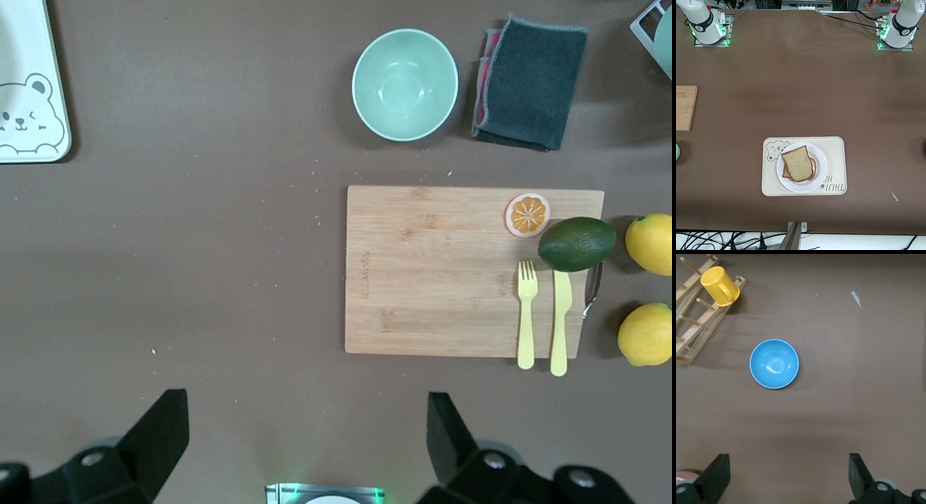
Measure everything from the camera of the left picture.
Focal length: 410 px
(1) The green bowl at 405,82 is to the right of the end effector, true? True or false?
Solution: true
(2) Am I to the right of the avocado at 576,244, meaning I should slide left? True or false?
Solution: false
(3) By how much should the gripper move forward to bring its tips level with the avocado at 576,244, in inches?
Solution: 12.3
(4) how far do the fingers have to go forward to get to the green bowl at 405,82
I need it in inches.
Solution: 14.1
